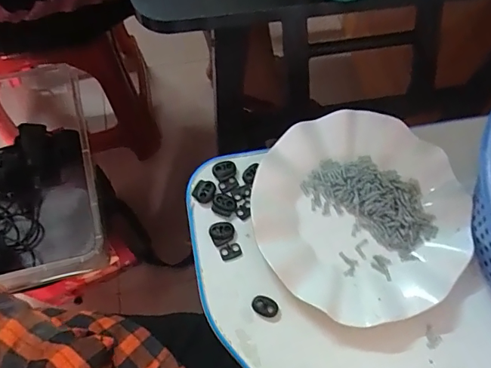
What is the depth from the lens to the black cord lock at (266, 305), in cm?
36.6
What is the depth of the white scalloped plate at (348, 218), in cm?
38.7
